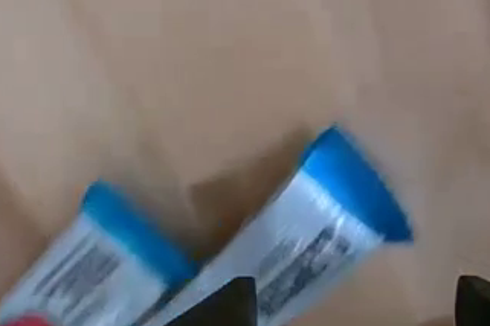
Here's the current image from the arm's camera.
Q1. If the end effector travels 1 inch straight along where it's pointed, does it stop short of the blue-and-white candy packet @ (332,217)?
Options: No | Yes
A1. No

Q2. how far is the blue-and-white candy packet @ (332,217) off the gripper centerline, left or right?
A2. Left by 0.3 inches

